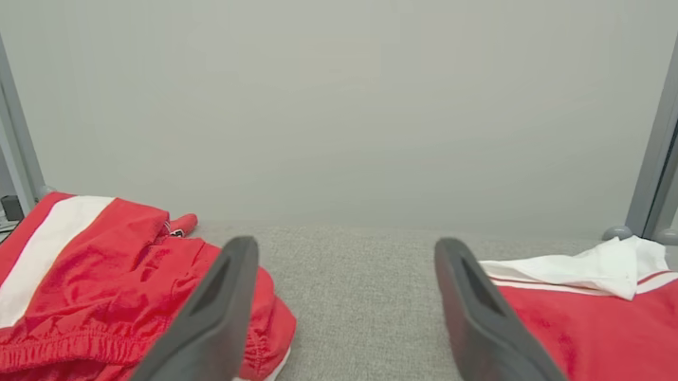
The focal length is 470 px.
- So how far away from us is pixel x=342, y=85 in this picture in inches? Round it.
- 26 inches
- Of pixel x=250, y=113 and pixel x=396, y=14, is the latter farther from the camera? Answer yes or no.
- no
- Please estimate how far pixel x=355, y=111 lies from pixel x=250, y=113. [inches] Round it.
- 6 inches
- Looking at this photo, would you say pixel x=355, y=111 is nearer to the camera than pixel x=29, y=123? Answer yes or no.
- yes
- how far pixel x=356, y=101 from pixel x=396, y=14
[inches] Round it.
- 5 inches
